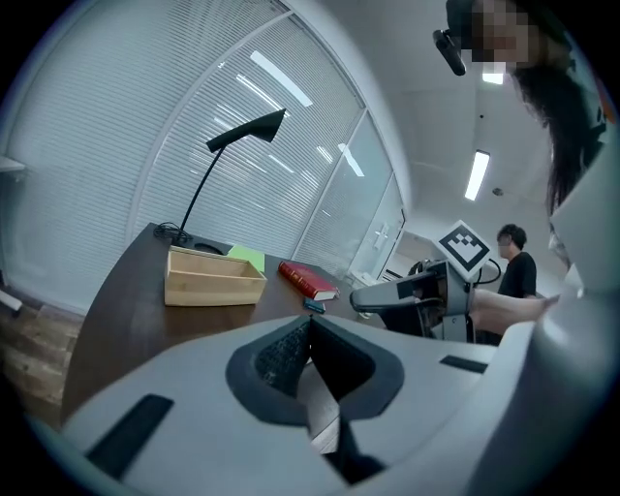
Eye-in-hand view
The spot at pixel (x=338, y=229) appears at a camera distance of 152 cm.
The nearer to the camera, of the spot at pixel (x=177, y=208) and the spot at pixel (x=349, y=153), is the spot at pixel (x=177, y=208).
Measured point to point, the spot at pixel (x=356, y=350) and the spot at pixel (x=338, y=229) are 150 cm apart.
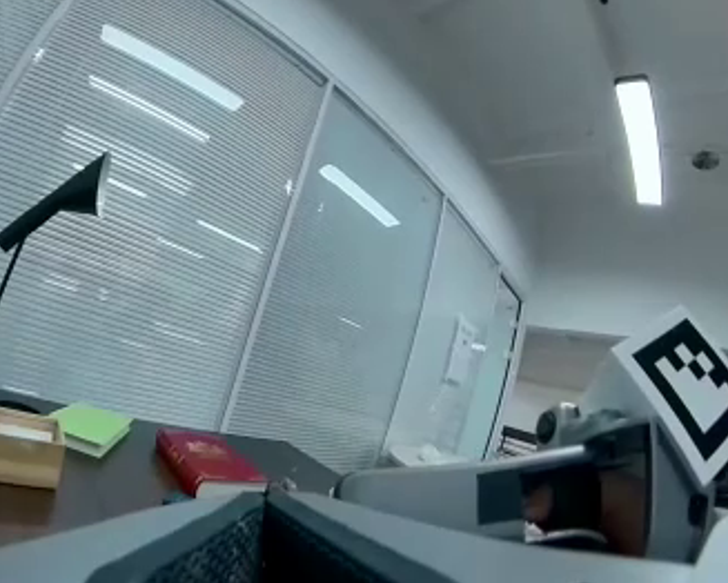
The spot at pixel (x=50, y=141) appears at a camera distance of 69 cm.
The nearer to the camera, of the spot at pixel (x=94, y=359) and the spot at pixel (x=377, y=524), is the spot at pixel (x=377, y=524).
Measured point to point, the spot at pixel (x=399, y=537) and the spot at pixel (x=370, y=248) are 172 cm apart.
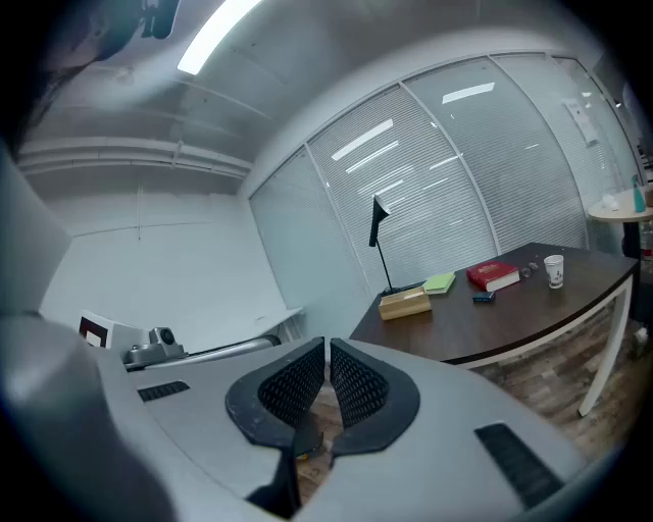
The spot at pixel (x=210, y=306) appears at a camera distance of 126 cm.
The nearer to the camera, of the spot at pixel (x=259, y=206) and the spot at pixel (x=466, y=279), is the spot at pixel (x=466, y=279).
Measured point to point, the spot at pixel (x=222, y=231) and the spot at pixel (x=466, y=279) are 226 cm apart.
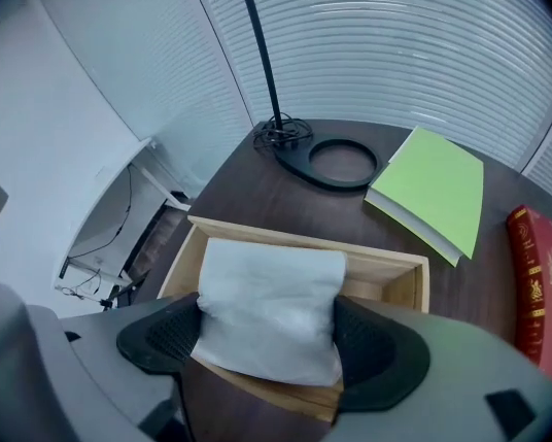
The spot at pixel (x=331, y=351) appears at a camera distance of 7 cm.
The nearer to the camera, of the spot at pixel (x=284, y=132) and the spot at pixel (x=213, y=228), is the spot at pixel (x=213, y=228).
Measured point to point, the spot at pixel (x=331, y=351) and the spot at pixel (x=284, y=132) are 31 cm apart.
